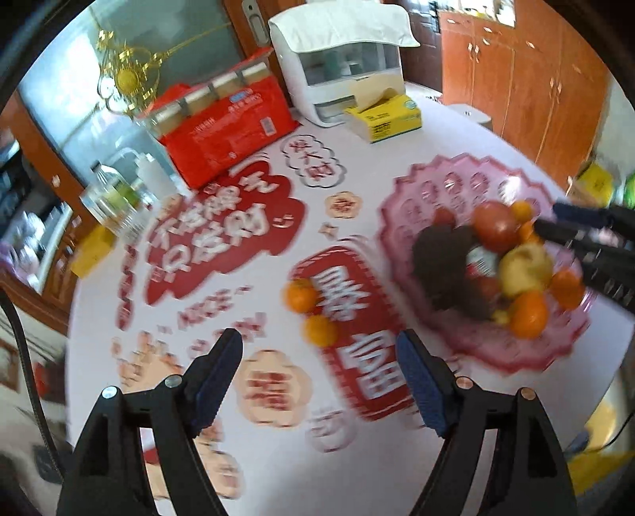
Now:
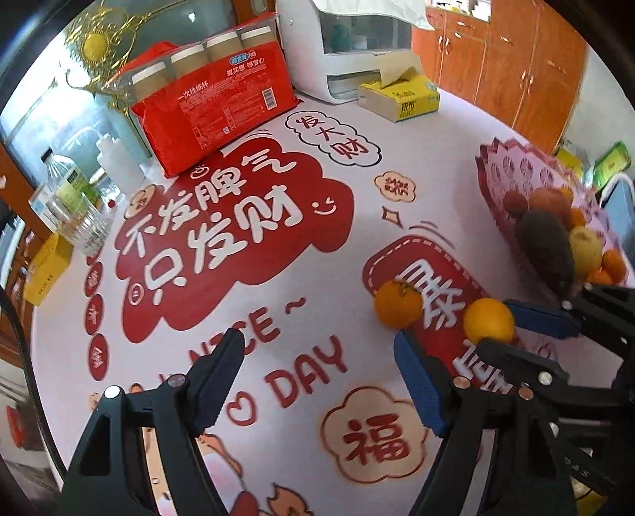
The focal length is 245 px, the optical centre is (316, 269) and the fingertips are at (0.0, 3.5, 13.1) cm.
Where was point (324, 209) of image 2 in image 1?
[283, 223]
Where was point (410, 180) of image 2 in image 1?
[359, 199]
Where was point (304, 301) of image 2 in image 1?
[252, 287]
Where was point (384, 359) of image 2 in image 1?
[289, 334]
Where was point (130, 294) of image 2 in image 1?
[152, 273]
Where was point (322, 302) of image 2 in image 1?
[262, 289]
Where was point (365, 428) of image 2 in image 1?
[262, 379]
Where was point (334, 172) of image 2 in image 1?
[301, 193]
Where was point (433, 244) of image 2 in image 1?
[353, 254]
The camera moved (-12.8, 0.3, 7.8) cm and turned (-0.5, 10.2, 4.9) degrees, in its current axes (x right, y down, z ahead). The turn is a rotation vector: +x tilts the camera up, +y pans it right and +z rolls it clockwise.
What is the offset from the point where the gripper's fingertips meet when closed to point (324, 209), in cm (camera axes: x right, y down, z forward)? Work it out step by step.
Same point in image 1: (283, 223)
Lens distortion: small
Corrected for the turn = (283, 223) rotated by (0.5, -10.2, -4.9) degrees = (233, 224)
Parallax in x = 233 − 324 = -91 px
Pixels from centre = 233 − 316 = -83 px
Depth = (focal length × move right − pixels from centre × move ahead) / parallax = (245 × (-12.8) − (-83) × 7.8) / (-91) = (-3136 − (-647.4)) / (-91) = -2488.6 / (-91) = 27.3 cm
Right of the camera = (x − centre x) × depth / focal length = (324 − 316) × 27.3 / 245 = 0.9 cm
Down from the camera = (y − centre y) × depth / focal length = (209 − 269) × 27.3 / 245 = -6.7 cm
Offset = (right, down, depth) − fingertips = (0.9, -6.7, 27.3) − (0.0, 3.5, 13.1) = (0.9, -10.2, 14.2) cm
Between the fingers? no
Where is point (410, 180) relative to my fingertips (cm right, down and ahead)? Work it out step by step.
Same point in image 1: (359, 199)
Lens distortion: too large to triangulate
Depth by eye ≈ 27.8 cm
Right of the camera ≈ 11.9 cm
Down from the camera ≈ -11.3 cm
Offset = (right, down, depth) − fingertips = (11.9, -11.3, 27.8) − (0.0, 3.5, 13.1) = (11.9, -14.8, 14.7) cm
Between the fingers? no
